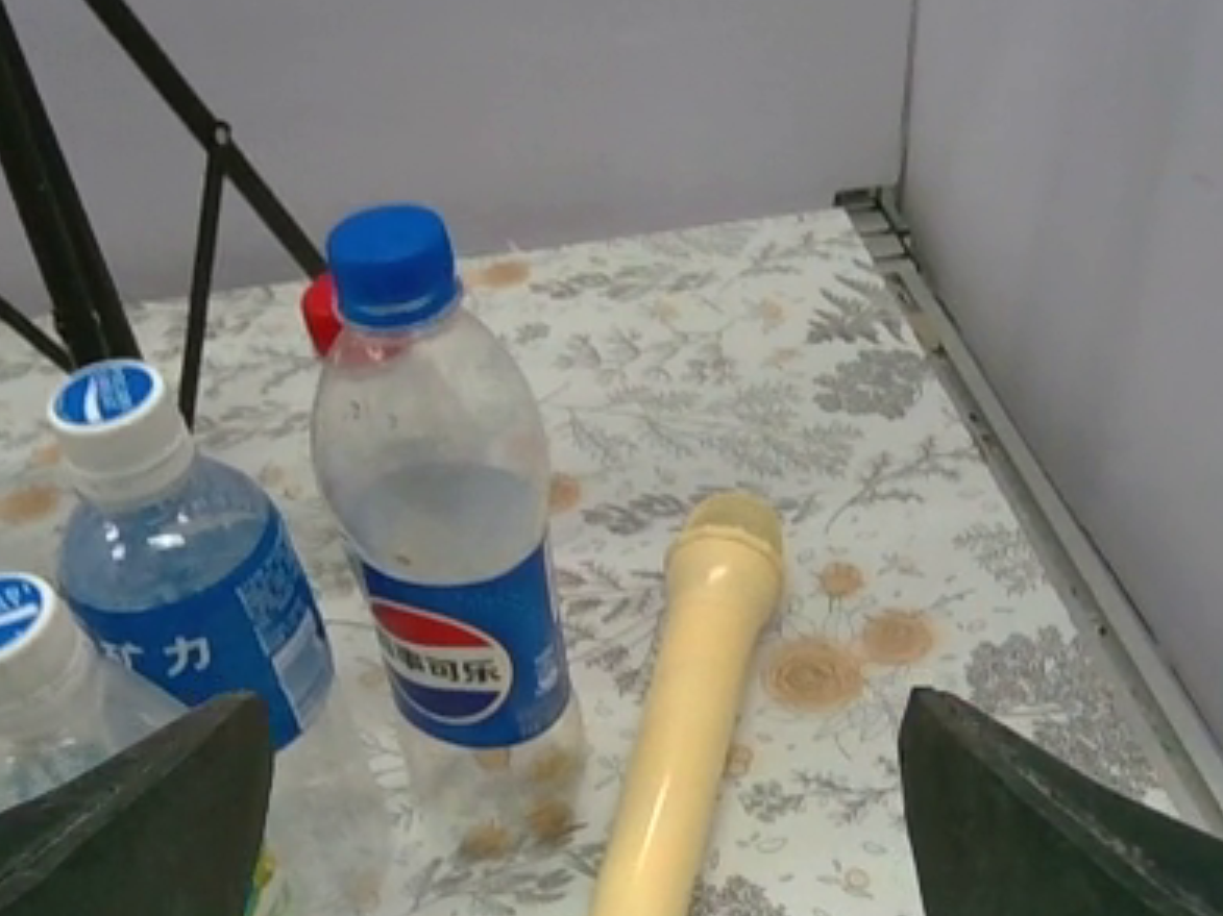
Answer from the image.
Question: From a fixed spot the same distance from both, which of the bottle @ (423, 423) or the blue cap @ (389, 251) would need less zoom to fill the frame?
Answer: The bottle.

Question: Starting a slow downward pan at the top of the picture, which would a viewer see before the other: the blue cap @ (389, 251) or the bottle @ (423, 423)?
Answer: The blue cap.

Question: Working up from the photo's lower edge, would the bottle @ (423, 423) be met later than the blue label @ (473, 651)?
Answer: Yes.

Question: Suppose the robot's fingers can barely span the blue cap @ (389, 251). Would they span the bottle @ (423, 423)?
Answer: No.

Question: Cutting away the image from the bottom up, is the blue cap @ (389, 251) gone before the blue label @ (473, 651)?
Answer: No.

